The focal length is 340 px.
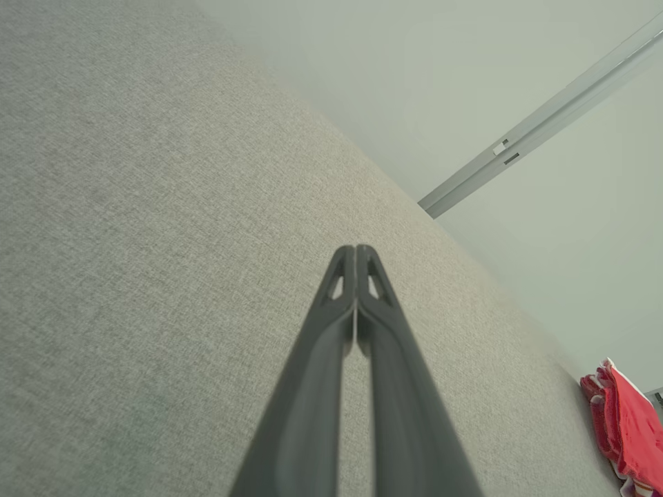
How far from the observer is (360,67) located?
613mm

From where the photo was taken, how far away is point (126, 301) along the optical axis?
15.2 centimetres

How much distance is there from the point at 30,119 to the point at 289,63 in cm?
55.4

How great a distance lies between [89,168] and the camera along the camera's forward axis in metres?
0.17

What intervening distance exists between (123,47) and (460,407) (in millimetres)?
369

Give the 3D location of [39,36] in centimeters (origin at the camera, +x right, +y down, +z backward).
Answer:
(-17.2, -12.5, -19.0)

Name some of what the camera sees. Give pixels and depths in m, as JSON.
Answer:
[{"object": "garment", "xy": [635, 431], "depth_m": 0.399}]

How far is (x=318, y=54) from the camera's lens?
611mm

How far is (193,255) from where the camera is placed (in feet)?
0.60

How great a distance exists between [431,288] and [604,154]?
0.57 m

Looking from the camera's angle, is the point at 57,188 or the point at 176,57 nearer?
the point at 57,188

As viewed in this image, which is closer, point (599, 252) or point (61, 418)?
point (61, 418)

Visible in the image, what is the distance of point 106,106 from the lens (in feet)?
0.64

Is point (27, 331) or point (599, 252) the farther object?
point (599, 252)

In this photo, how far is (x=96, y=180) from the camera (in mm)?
170

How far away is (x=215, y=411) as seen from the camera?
15.5 centimetres

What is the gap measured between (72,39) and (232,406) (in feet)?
0.79

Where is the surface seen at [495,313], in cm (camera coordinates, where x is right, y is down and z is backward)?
(20.4, 8.0, -41.1)
